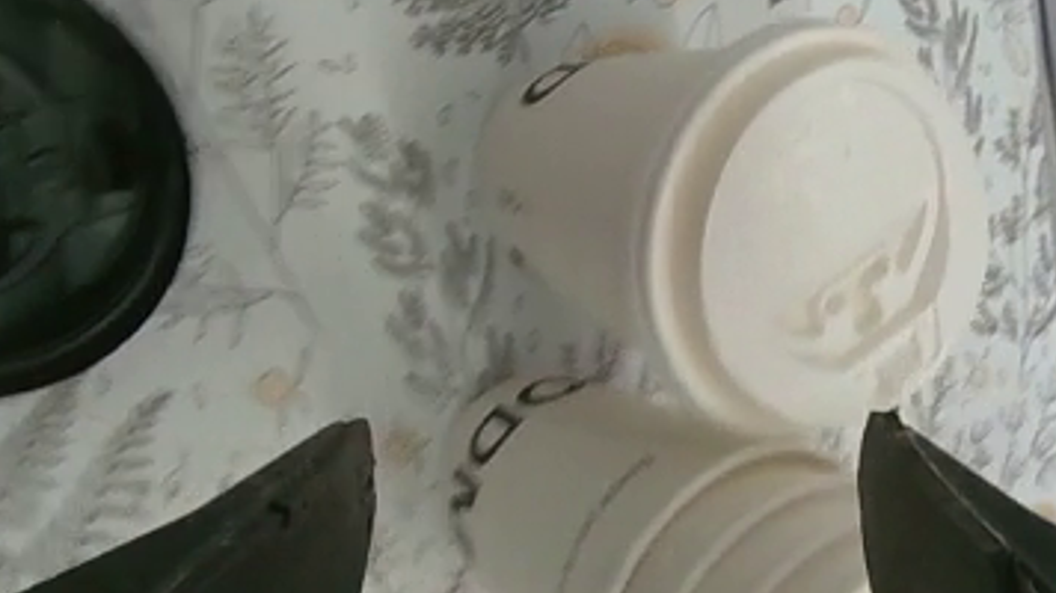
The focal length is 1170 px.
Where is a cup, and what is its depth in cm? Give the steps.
Location: (760, 209)
Opposite edges: (704, 50), (775, 432)
Apparent size = √((775 − 704)² + (432 − 50)²) = 389 px
Actual size ≈ 7.9 cm
Distance from the camera = focal length × actual size / apparent size = 1170 × 7.9 / 389 = 23.8 cm
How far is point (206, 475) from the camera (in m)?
0.302
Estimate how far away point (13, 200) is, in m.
0.247
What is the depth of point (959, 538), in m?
0.104
